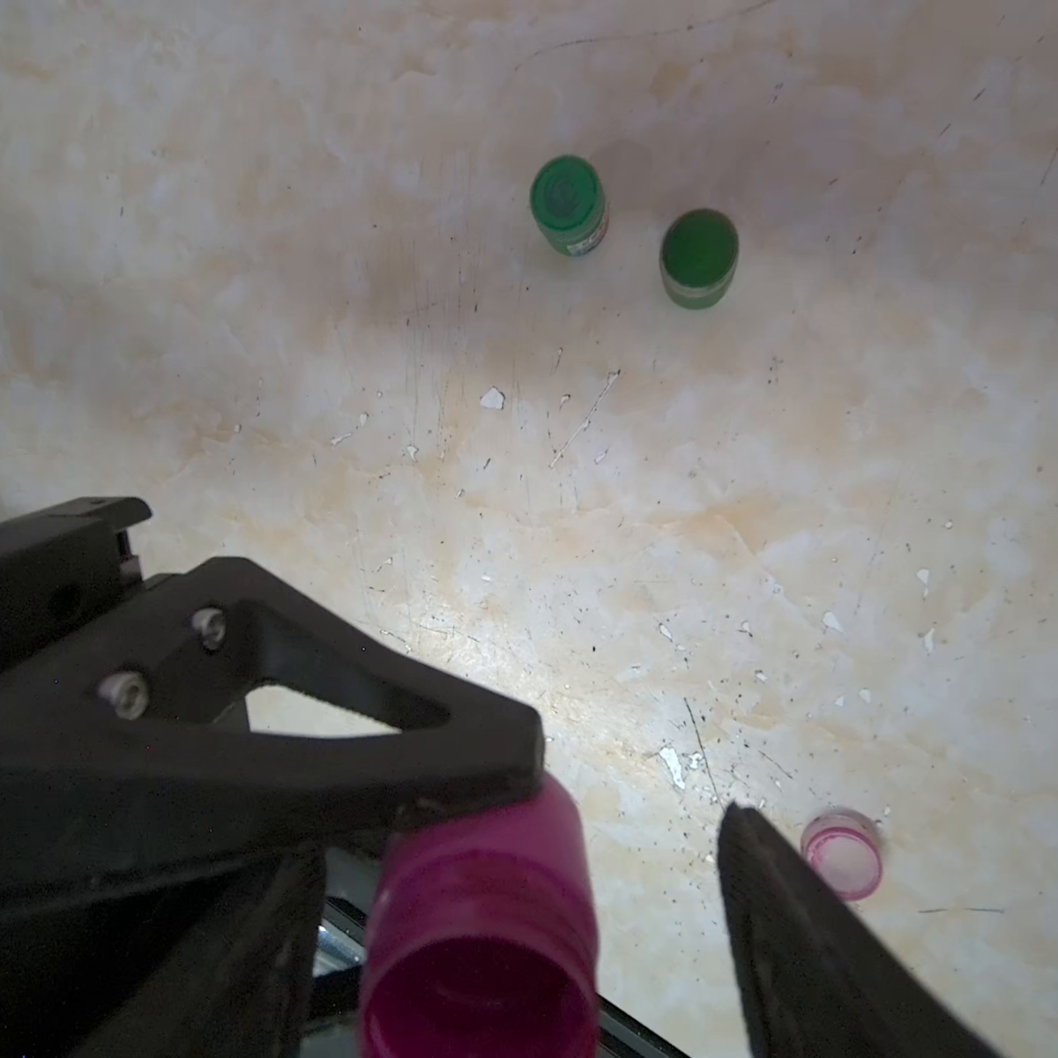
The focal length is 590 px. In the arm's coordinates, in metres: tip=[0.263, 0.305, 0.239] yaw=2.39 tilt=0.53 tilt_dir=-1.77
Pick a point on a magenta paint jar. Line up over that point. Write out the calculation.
Magenta paint jar: at (482, 923)
Going straight down, the gripper lands at: (521, 848)
Gap right in the image ≈ 0.002 m
Gap up in the image ≈ 0.003 m
Image right, in the arm's axes = (cos(yaw), sin(yaw)) = (cos(2.39), sin(2.39)) = (-0.731, 0.683)
Image up, in the arm's axes = (-sin(yaw), cos(yaw)) = (-0.683, -0.731)
Move = gap right × image right + gap up × image up = 0.002 × (-0.731, 0.683) + 0.003 × (-0.683, -0.731) = (-0.004, -0.001) m
Target = tip + move = (0.263, 0.305) + (-0.004, -0.001) = (0.259, 0.304) m
Distance to move = √((-0.004)² + (-0.001)²) = 0.004 m
Lined up to begin with (within 0.02 m)? 0.004 < 0.02, so yes
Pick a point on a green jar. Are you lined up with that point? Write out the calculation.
Green jar: at (565, 200)
Going straight down, the gripper lands at: (521, 848)
Gap right in the image ≈ -0.035 m, after correcting for the viewing angle (in raw pixels, the point is right of the landing spot)
Gap up in the image ≈ 0.179 m
Image right, in the arm's axes = (cos(yaw), sin(yaw)) = (cos(2.39), sin(2.39)) = (-0.731, 0.683)
Image up, in the arm's axes = (-sin(yaw), cos(yaw)) = (-0.683, -0.731)
Move = gap right × image right + gap up × image up = -0.035 × (-0.731, 0.683) + 0.179 × (-0.683, -0.731) = (-0.097, -0.155) m
Target = tip + move = (0.263, 0.305) + (-0.097, -0.155) = (0.166, 0.150) m
Distance to move = √((-0.097)² + (-0.155)²) = 0.183 m
Lined up (within 0.02 m)? 0.183 ≥ 0.02, so no
